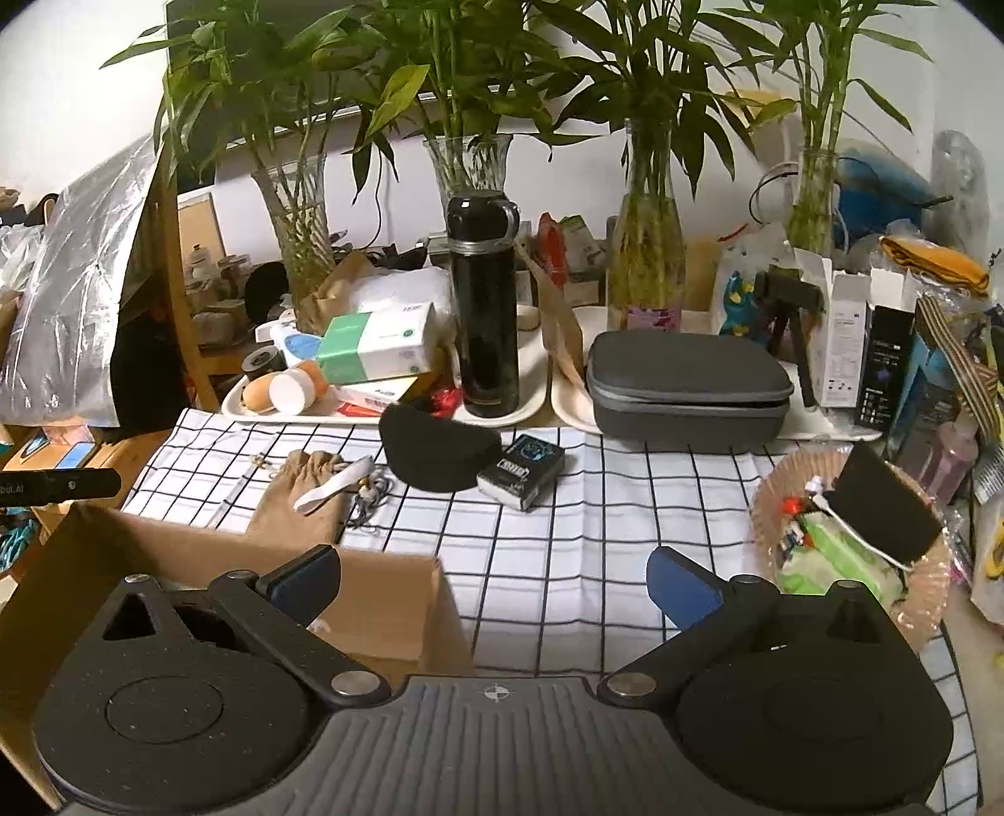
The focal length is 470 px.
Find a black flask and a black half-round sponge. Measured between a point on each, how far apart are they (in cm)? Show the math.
Black flask: at (482, 222), depth ≈ 39.4 cm
Black half-round sponge: at (433, 454), depth ≈ 43.3 cm
Difference across the image ≈ 21.4 cm
Depth difference = 43.3 - 39.4 = 3.9 cm
Total distance = √(difference across the image² + depth difference²) = √(21.4² + 3.9²) = 21.8 cm
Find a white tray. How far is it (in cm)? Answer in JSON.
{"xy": [803, 426], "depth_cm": 46.6}
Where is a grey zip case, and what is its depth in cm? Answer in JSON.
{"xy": [667, 389], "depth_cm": 41.0}
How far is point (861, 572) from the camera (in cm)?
27.5
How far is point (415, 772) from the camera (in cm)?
4.1
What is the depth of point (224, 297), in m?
1.076
